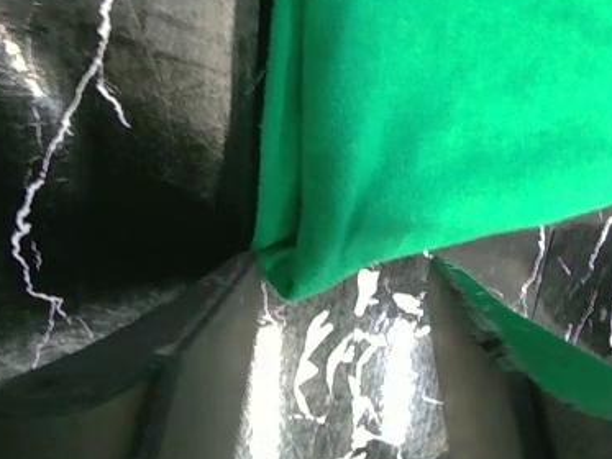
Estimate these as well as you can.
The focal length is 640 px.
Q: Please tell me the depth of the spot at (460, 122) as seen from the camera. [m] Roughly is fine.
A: 0.15
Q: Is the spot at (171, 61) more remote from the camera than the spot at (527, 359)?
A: Yes
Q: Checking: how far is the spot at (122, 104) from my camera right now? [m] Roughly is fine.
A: 0.12
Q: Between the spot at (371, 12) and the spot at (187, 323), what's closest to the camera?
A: spot at (187, 323)
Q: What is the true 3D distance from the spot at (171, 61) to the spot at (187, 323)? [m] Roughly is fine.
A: 0.05
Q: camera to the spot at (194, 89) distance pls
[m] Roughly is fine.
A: 0.13
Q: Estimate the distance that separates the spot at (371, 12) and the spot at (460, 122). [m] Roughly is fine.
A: 0.04
